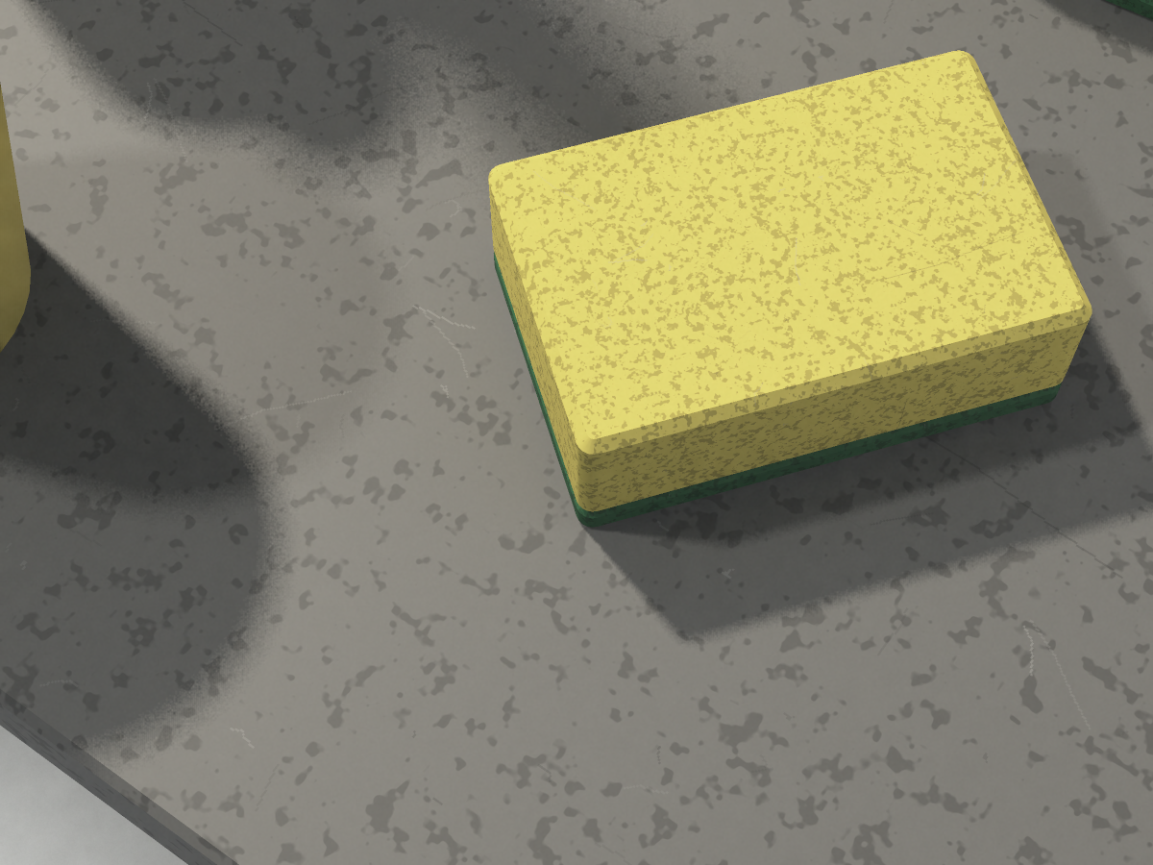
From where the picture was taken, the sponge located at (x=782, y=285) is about 38.0 centimeters away.
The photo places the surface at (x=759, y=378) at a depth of 37.2 centimeters.
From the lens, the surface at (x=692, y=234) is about 38.5 centimeters away.
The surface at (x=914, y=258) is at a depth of 38.3 centimeters.
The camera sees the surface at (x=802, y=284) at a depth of 38.0 centimeters.
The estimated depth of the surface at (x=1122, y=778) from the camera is 37.4 centimeters.
